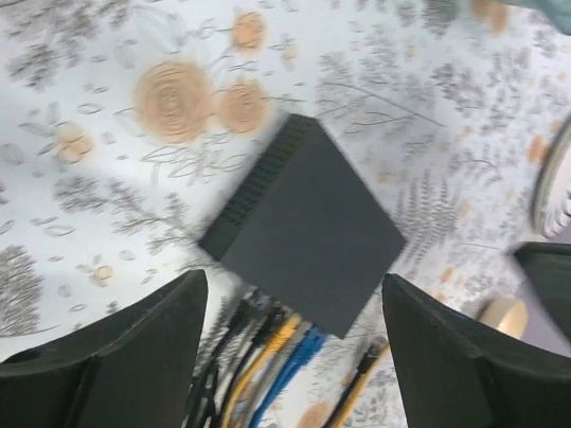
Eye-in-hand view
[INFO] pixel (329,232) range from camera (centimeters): 27.7
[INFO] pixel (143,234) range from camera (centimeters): 22.0
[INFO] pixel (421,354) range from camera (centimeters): 9.9
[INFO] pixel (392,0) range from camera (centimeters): 28.1
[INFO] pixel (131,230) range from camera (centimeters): 21.5
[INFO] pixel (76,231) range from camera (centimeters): 19.8
